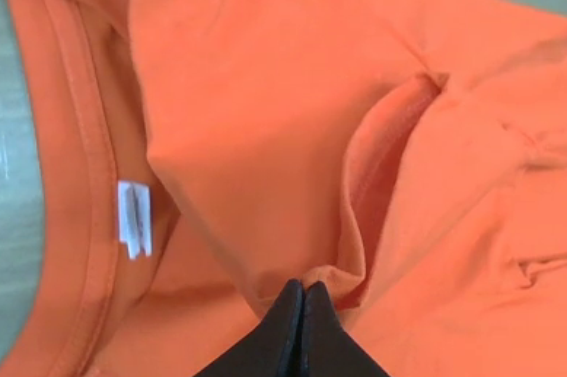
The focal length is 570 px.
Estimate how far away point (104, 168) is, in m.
0.230
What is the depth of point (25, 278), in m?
0.228
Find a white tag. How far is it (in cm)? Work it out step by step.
Position in the image: (136, 233)
Opposite edges: (134, 182), (134, 258)
Size in pixels = 258 − 182 = 76 px
True size ≈ 3.1 cm
Depth = focal length × true size / size in pixels = 570 × 3.1 / 76 = 23.2 cm
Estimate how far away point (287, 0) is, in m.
0.250
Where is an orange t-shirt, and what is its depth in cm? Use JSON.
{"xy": [537, 201], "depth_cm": 31.9}
